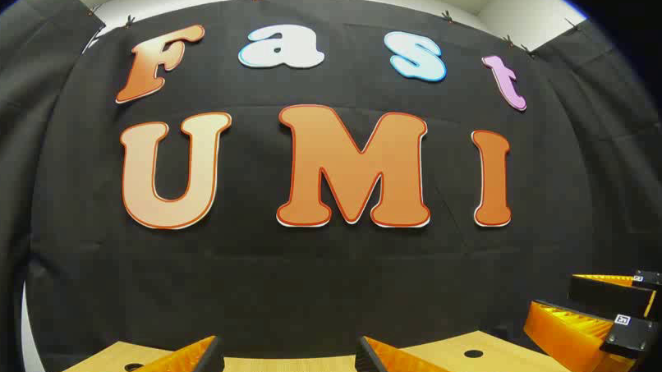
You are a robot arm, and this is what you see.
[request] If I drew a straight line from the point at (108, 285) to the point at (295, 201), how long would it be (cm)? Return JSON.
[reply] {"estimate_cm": 56.3}
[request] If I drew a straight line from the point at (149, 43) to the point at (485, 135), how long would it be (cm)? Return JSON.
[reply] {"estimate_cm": 109.2}
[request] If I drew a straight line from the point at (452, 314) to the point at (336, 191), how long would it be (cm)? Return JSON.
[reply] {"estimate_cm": 50.4}
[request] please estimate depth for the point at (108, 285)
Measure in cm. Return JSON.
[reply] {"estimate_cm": 45.1}
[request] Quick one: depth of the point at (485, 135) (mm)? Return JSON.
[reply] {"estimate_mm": 688}
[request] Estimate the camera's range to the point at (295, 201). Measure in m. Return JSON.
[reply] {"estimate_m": 0.571}
